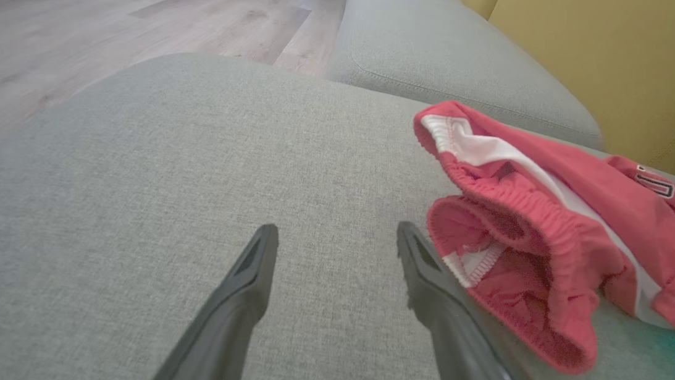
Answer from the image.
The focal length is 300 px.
Tell me the distance between the camera and the garment at (527, 241). Give it in centimeters. Number only. 12.5
Where along the depth axis is the yellow wall at (619, 50), counting from the camera? Give it in centimeters. Number only. 64.6
What's the camera's distance to the spot at pixel (76, 199)? Give it in centimeters. Number only. 16.9
depth of the spot at pixel (297, 337)
Give it in centimeters. Number only. 13.6
Quick one: depth of the spot at pixel (269, 46)? Give it in centimeters. Number only. 144.5
Can you tell if the spot at pixel (456, 214) is more than 12 cm away from the camera? Return a boolean. True
How far is it from the yellow wall at (619, 50) over to the garment at (527, 241)? Give it in centimeters. Number only. 81.7
